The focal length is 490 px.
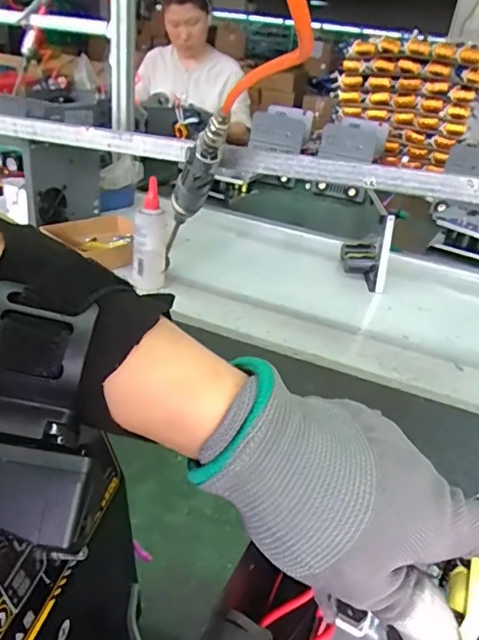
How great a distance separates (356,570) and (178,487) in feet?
1.040

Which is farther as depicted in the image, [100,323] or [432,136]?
[432,136]

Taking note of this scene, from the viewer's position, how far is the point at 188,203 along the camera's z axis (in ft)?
2.094

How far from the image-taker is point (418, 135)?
154.9 centimetres

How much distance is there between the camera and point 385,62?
148.1 cm

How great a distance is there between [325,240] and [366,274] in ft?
0.565

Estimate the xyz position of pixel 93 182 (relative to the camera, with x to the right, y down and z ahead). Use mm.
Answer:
(-274, -258, 925)

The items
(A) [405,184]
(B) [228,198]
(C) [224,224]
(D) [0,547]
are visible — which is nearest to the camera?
(D) [0,547]

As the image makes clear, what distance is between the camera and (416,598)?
18.7cm

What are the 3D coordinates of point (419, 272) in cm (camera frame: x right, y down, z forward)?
(40.1, -10.6, 110.0)

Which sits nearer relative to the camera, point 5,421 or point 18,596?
point 5,421

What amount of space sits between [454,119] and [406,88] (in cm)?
17.3

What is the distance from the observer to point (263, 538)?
17.8 cm

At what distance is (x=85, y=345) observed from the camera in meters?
0.164

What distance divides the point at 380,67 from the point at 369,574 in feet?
5.318

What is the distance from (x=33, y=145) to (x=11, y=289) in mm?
693

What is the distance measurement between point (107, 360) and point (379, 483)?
0.108 metres

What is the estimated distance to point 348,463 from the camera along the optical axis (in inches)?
7.10

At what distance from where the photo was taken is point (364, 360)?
0.716 metres

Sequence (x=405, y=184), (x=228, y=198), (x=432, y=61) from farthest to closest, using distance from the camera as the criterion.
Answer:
(x=432, y=61) > (x=228, y=198) > (x=405, y=184)

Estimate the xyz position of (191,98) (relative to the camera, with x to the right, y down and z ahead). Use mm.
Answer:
(-165, -766, 1706)

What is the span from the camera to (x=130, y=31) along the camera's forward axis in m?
1.000

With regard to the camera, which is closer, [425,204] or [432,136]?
[425,204]
